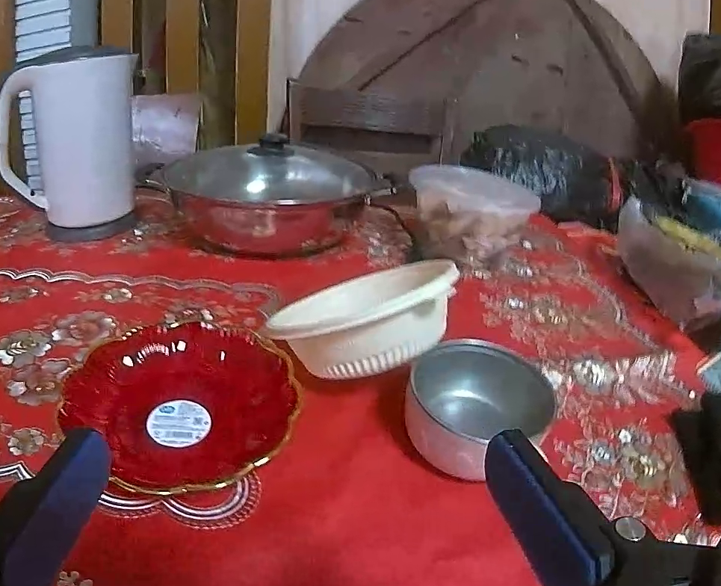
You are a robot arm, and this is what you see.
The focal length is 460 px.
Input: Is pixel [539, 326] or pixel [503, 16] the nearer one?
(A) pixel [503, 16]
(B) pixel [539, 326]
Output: B
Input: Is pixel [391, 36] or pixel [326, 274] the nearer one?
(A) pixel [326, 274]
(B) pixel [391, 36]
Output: A
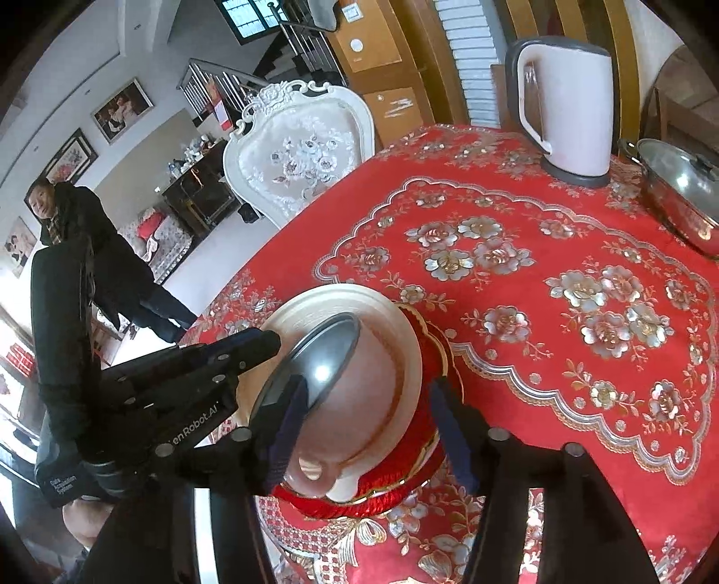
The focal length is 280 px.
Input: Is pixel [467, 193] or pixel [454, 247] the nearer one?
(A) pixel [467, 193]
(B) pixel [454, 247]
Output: B
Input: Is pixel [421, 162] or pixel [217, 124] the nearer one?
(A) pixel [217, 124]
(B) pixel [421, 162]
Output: B
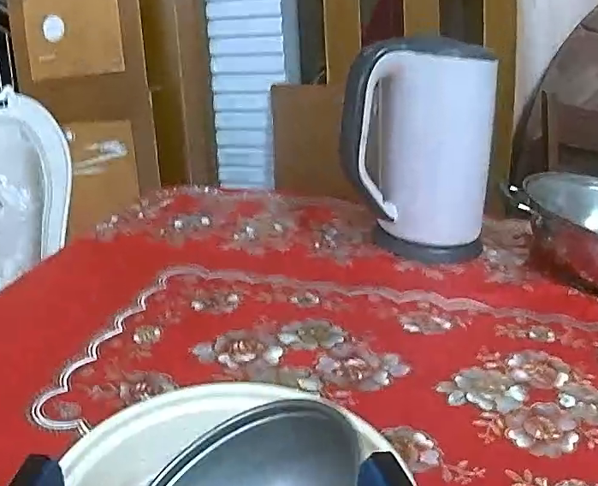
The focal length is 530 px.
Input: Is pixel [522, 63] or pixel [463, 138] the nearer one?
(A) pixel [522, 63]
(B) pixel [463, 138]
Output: B
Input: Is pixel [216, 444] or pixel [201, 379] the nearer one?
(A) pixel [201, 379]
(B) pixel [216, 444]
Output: B
